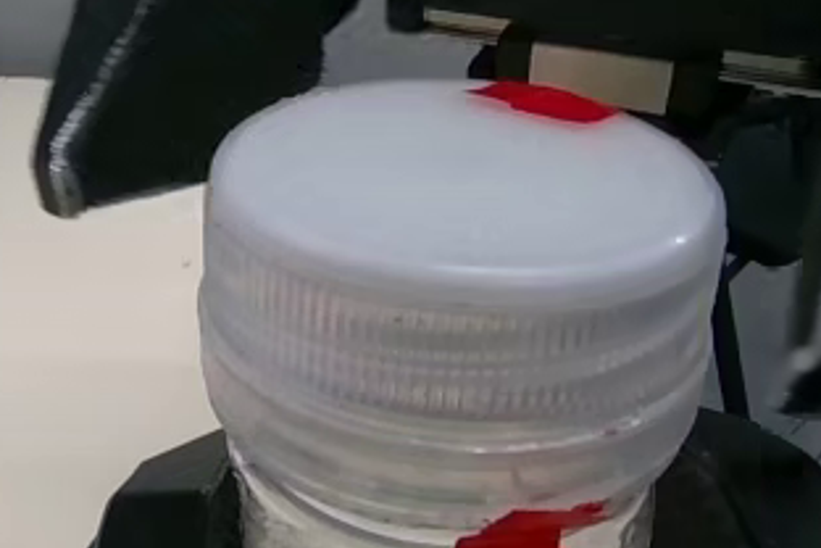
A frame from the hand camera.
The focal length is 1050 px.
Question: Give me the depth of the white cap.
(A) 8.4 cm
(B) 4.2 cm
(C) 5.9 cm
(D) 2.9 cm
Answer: C

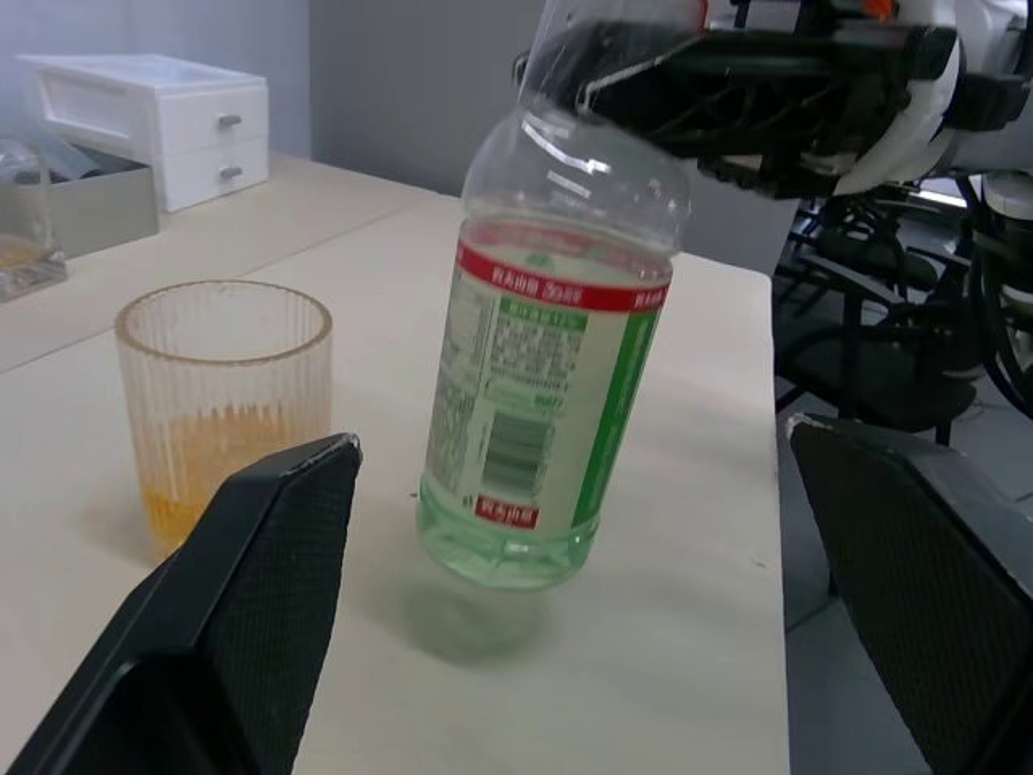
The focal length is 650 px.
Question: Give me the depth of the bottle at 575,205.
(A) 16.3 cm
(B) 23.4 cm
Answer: A

